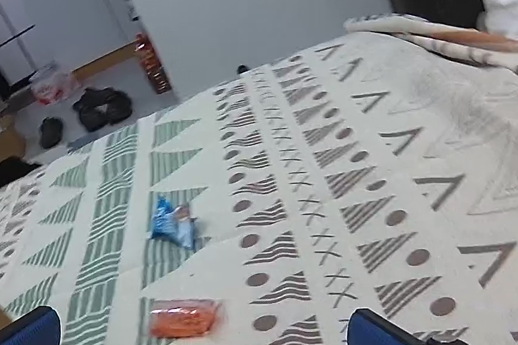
need width of the blue packet
A: 44 mm
B: 90 mm

A

Estimate depth: the blue packet.
A: 900 mm
B: 420 mm

B

